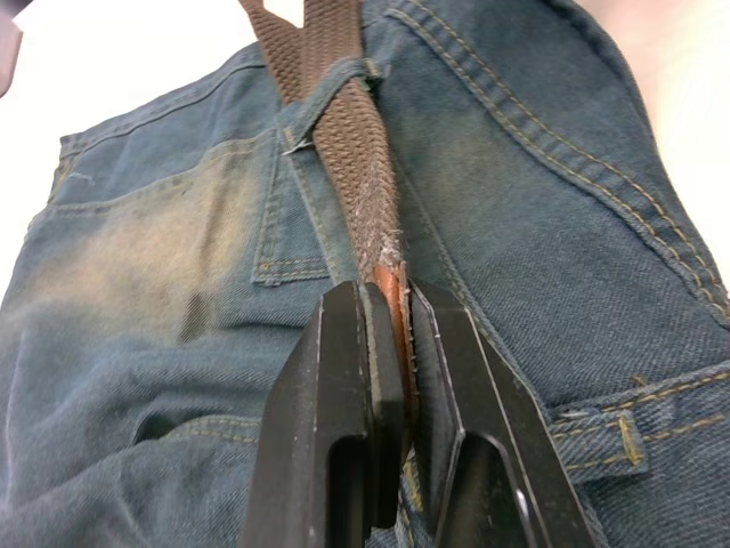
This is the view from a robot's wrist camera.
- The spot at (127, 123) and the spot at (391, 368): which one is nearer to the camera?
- The spot at (391, 368)
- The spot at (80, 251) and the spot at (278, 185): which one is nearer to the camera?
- The spot at (278, 185)
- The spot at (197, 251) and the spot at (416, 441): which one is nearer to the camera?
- The spot at (416, 441)
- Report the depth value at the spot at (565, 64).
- Approx. 146 millimeters
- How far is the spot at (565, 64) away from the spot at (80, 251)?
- Approx. 243 millimeters
